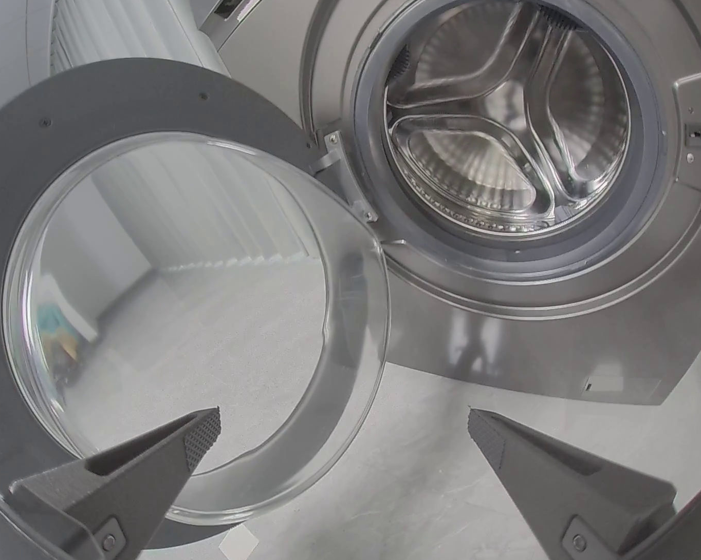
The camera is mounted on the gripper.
Is the spot at pixel <528, 237> more distant from the camera than 760 millimetres?
no
I'd like to know the distance between the spot at pixel <93, 257> and the spot at pixel <492, 149>.
roughly 3645 millimetres
Give the depth of the spot at pixel <348, 149> relative to the camera.
roughly 310 millimetres
is the spot at pixel <491, 483> closer than 200 millimetres to the camera
no
What depth would a depth sensor at the camera report for the spot at pixel <113, 296>?
roughly 2433 millimetres
Say how far the spot at pixel <246, 287> is from the spot at pixel <491, 483>.
roughly 1352 millimetres
Tell me which of the spot at pixel <492, 149> and the spot at pixel <93, 257> is more distant from the lens.
the spot at pixel <93, 257>
does the spot at pixel <246, 287> exceed 2600 millimetres in distance from the camera
no
